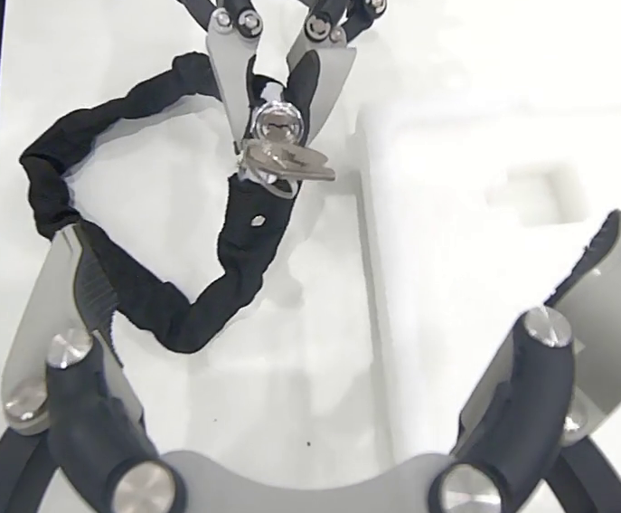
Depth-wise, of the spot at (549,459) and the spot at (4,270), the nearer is the spot at (549,459).
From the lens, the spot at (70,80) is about 320 mm away.
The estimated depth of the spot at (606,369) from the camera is 80 mm.
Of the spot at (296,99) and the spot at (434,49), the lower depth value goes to the spot at (296,99).
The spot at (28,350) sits 90 mm from the camera.
